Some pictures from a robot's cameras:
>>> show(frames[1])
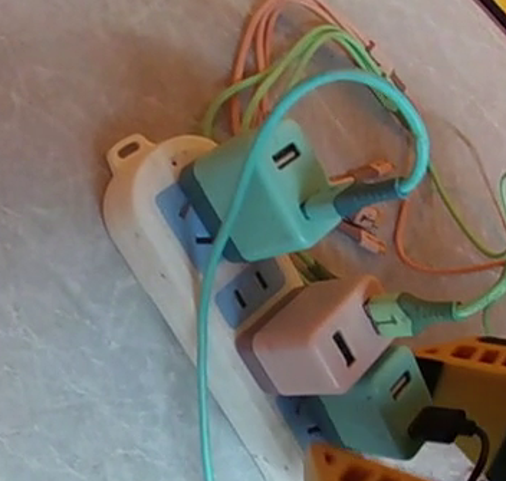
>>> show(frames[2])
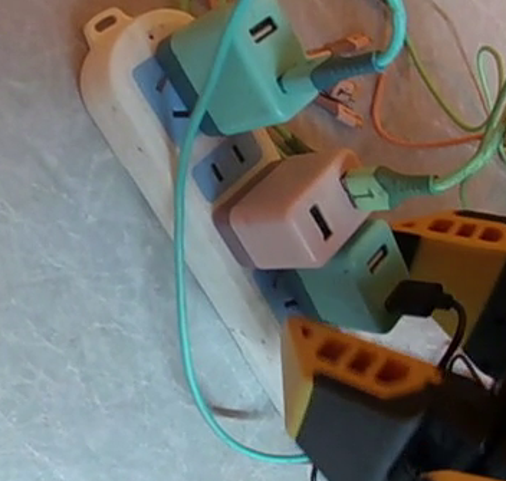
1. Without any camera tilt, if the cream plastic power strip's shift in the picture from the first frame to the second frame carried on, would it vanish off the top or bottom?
Top
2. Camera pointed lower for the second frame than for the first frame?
Yes
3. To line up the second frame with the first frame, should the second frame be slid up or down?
Down
